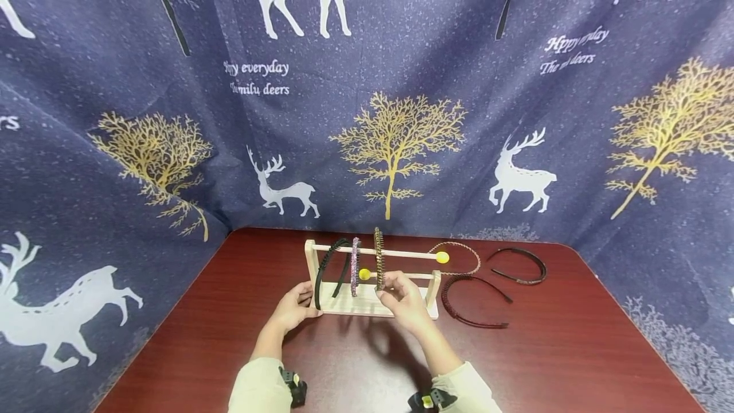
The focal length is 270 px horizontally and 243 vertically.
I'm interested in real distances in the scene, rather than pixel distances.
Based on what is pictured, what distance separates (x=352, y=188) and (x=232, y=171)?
0.308 metres

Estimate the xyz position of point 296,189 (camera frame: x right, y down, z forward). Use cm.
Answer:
(-18.5, -4.9, 69.3)

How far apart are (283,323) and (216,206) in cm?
42.9

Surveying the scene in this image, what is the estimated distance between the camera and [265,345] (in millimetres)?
454

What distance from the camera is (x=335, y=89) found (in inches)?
20.00

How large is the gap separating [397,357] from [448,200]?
15.86 inches

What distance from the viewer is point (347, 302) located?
1.959 ft

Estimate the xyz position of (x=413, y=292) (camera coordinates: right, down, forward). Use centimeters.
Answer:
(7.4, 16.0, 45.1)

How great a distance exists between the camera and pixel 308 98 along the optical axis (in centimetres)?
51.9

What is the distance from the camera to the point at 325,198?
713 mm

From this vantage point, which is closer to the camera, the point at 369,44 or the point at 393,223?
the point at 369,44

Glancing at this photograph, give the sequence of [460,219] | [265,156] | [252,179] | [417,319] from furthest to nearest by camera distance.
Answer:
[460,219], [252,179], [265,156], [417,319]

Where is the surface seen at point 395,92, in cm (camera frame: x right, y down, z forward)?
(5.0, -23.7, 49.9)

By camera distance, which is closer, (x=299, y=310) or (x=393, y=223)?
(x=299, y=310)

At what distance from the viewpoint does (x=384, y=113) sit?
526mm

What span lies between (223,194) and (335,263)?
363 millimetres

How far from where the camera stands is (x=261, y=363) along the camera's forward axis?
1.347ft

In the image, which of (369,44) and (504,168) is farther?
(504,168)

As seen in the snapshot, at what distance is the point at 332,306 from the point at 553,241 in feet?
2.137

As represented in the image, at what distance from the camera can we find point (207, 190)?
692 millimetres

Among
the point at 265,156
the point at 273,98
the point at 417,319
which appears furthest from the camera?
the point at 265,156

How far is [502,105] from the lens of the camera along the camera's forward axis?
1.689 feet

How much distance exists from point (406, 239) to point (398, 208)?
0.143 meters
